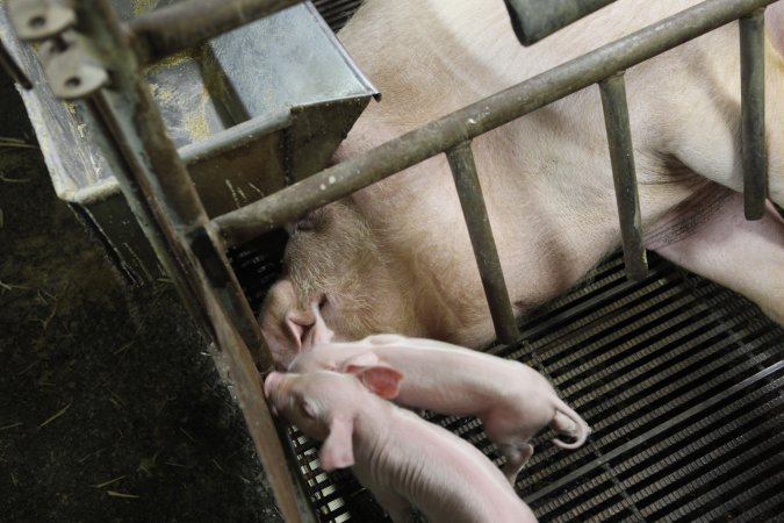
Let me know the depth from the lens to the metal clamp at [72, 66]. 40.2 inches
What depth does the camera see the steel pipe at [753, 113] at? 55.5 inches
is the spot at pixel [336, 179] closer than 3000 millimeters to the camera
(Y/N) Y
